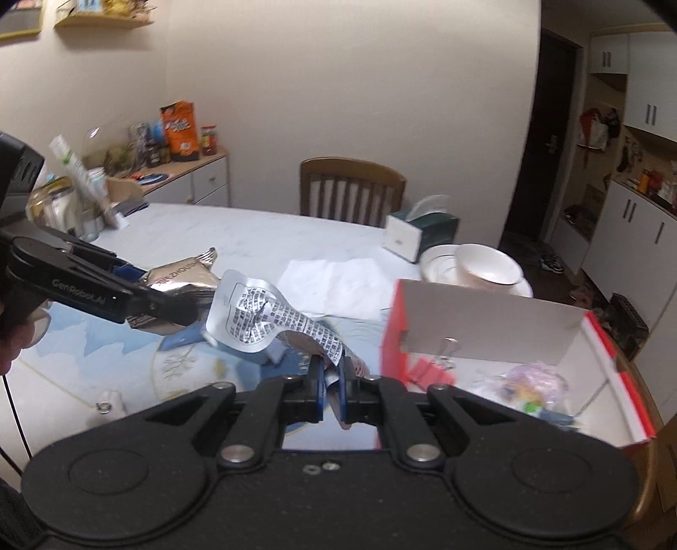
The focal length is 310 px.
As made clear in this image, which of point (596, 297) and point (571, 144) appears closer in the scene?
point (596, 297)

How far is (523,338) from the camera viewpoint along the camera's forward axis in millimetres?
365

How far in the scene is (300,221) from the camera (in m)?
0.727

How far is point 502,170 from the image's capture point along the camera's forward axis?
3.772ft

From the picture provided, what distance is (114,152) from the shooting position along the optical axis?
87.2cm

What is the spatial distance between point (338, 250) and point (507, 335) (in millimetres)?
365

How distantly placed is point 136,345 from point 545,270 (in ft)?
9.411

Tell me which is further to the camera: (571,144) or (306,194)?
(571,144)

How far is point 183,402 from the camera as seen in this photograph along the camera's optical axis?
75mm

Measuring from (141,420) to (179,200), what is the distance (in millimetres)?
1146

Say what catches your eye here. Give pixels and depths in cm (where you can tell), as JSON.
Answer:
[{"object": "binder clip", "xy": [448, 351], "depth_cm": 39.4}, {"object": "silver printed sachet", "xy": [262, 321], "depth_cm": 14.7}, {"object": "red box", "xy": [392, 334]}, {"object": "gold packet", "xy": [181, 276], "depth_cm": 21.6}]

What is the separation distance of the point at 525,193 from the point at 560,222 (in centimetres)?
45.8

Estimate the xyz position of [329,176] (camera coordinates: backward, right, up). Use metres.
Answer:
(-1.293, -0.011, 0.484)

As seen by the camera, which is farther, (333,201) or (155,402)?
(333,201)

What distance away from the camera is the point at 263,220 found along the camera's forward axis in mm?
724

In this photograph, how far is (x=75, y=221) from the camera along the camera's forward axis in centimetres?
57.0

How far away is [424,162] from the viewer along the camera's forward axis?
1.207 metres

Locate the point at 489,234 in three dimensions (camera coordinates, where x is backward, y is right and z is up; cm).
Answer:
(-132.2, 72.9, 25.7)
